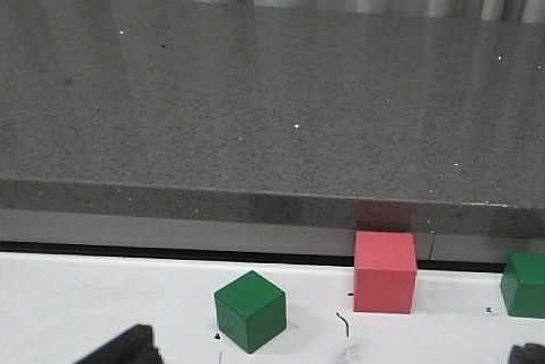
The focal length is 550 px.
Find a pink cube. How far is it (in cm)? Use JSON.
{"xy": [386, 268], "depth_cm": 53.4}
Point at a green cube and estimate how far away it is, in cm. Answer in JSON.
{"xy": [248, 304], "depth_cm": 50.5}
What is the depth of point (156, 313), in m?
0.557
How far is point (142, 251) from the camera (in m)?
0.628
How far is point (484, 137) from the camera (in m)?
0.683
